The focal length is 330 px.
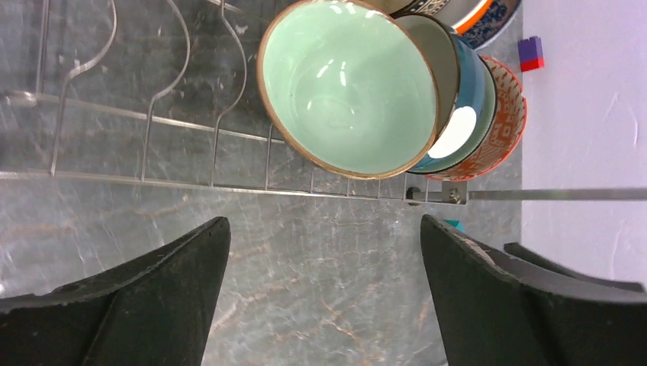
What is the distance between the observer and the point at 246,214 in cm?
26.7

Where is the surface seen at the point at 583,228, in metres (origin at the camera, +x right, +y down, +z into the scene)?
(0.463, 0.081, 0.593)

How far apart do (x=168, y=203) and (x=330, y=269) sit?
0.16 metres

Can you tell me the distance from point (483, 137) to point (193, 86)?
221mm

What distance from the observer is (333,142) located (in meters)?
0.22

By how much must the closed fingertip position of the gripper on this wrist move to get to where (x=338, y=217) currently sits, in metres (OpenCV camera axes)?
(0.012, 0.015, 0.182)

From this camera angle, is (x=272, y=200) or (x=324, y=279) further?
(x=324, y=279)

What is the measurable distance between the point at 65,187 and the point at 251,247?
13.0 centimetres

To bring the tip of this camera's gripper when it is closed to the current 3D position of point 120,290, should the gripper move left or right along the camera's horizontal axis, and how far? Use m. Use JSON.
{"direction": "left", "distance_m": 0.044}

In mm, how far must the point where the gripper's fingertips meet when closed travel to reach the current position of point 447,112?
113

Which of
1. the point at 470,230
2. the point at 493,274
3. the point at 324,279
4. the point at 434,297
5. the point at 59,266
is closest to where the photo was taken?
the point at 493,274

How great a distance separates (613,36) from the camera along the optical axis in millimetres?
584

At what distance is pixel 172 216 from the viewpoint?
230mm

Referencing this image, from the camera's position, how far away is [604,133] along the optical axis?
22.83 inches

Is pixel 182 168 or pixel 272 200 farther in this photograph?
pixel 272 200

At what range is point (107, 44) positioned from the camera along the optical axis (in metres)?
0.21

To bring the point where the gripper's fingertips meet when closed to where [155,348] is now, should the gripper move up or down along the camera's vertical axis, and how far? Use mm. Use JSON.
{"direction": "down", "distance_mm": 24}

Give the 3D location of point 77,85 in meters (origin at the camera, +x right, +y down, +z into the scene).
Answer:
(-0.151, -0.059, 0.197)

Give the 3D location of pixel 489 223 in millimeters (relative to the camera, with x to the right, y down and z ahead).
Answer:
(270, 66, 551)

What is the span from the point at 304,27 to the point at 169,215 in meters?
0.15

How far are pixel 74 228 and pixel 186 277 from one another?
0.14 meters

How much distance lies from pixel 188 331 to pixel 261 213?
17.4cm

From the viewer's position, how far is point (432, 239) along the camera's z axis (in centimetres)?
13.1

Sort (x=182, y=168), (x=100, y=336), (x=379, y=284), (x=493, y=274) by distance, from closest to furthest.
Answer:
(x=100, y=336) < (x=493, y=274) < (x=182, y=168) < (x=379, y=284)

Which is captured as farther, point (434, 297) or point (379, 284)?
point (379, 284)

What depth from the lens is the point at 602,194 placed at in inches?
10.57

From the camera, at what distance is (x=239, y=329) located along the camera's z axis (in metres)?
0.26
